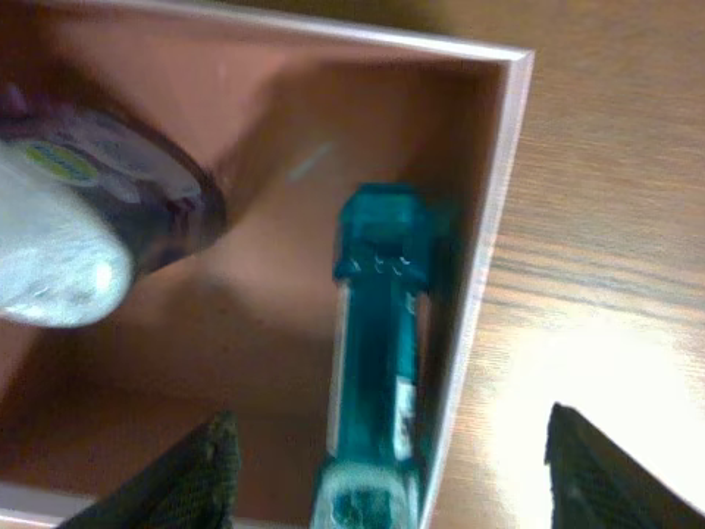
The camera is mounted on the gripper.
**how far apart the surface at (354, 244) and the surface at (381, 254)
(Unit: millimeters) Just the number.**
10

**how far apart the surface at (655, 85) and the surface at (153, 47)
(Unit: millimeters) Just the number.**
228

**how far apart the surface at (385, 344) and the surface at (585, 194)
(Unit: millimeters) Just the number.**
135

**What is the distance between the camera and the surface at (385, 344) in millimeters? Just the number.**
156

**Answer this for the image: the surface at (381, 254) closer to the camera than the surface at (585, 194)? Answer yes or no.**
yes

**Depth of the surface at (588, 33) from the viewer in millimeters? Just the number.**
203

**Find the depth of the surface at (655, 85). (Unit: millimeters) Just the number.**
206

